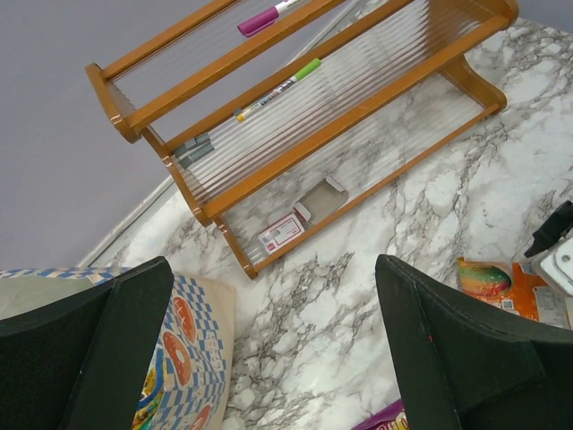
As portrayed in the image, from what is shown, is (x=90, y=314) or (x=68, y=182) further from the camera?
(x=68, y=182)

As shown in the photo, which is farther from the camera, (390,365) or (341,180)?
(341,180)

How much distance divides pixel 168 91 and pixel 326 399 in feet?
1.37

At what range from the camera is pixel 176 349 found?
292 mm

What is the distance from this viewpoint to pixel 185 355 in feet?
0.99

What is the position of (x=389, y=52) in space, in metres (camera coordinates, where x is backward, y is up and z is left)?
(-0.646, 0.310, -0.185)

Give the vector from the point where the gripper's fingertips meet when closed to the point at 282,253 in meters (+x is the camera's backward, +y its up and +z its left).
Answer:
(-0.382, -0.033, 0.004)

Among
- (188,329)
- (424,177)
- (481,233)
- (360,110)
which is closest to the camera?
(188,329)

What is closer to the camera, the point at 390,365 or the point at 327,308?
the point at 390,365

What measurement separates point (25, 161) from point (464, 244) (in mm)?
623

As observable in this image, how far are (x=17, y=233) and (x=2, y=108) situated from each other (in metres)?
0.20

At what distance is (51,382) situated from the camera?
7.4cm

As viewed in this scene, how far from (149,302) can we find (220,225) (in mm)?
426

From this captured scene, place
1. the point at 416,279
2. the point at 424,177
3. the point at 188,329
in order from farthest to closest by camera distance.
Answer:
the point at 424,177, the point at 188,329, the point at 416,279

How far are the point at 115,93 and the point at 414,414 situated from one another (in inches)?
14.67

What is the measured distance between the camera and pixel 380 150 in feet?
1.95

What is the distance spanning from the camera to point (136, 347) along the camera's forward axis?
0.11 meters

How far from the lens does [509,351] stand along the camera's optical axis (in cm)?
6.1

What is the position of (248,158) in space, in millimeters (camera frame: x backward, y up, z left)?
(-527, 92, 62)

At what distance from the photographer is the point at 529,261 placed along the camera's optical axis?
478 mm

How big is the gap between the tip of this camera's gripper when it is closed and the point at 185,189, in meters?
0.31

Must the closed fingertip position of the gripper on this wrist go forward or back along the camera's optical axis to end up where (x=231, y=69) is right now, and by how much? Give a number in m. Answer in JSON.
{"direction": "forward", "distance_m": 0.185}

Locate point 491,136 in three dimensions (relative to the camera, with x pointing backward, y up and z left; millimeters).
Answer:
(-565, 135, -327)

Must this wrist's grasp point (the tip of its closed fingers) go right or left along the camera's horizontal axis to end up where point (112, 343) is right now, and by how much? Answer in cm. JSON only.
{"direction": "left", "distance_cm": 4.3}

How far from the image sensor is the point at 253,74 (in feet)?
1.97

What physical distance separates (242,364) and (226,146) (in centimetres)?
31.1

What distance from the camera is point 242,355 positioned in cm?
50.9
